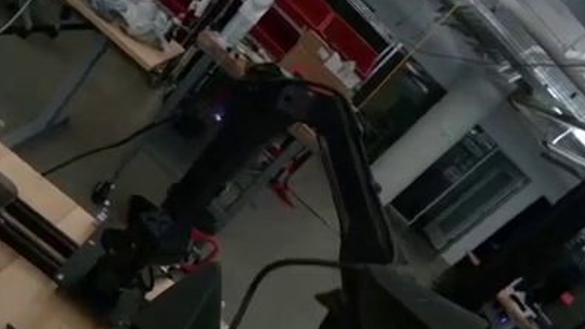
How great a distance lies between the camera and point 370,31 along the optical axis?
15.383ft

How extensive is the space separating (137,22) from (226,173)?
1.70m

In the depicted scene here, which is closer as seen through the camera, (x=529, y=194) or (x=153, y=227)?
(x=153, y=227)

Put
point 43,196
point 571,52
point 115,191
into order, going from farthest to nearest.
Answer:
point 571,52 → point 115,191 → point 43,196

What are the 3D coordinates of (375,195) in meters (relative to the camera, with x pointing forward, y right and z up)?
(0.495, 0.083, -0.032)

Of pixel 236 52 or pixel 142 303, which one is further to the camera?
pixel 236 52

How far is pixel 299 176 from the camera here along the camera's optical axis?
17.590 feet

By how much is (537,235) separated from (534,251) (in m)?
0.02

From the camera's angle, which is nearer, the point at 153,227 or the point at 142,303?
the point at 153,227

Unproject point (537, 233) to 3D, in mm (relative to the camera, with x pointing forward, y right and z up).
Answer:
(605, 299, -86)

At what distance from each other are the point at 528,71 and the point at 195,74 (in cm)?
393.1

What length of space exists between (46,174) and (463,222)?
4.44m

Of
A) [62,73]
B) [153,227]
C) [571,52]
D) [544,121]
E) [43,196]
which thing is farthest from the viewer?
[544,121]

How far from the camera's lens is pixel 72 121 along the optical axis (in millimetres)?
2757

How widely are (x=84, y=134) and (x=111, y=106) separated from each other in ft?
1.99

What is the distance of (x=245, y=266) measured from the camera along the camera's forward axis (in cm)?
308.1

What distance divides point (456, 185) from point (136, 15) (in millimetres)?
4213

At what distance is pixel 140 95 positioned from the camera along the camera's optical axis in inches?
153.09

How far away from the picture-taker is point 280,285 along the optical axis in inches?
131.32

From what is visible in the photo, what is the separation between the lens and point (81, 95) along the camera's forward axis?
3105mm

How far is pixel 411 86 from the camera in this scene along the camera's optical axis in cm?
526.3

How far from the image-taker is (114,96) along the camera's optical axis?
3.48m

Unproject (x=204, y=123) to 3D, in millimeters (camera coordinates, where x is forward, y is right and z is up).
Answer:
(3401, -636, 291)
